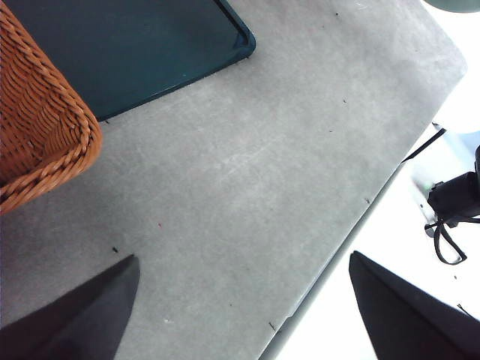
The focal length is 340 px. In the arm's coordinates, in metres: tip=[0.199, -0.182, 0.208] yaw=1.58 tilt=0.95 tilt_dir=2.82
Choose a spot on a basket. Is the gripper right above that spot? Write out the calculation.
Basket: pixel (50, 133)
Spot straight below the gripper: (150, 327)
Error right in the picture ~ -0.101 m
Error up in the picture ~ 0.129 m
Picture right, in the arm's axes = (cos(yaw), sin(yaw)) = (cos(1.58), sin(1.58)) = (-0.009, 1.000)
Picture up, in the arm's axes = (-sin(yaw), cos(yaw)) = (-1.000, -0.009)
Move = error right * picture right + error up * picture up = -0.101 * (-0.009, 1.000) + 0.129 * (-1.000, -0.009) = (-0.128, -0.102) m
Target = tip + move = (0.199, -0.182) + (-0.128, -0.102) = (0.071, -0.284) m
Distance to move = sqrt((-0.128)**2 + (-0.102)**2) = 0.164 m
Lined up (within 0.02 m)? 0.164 >= 0.02, so no
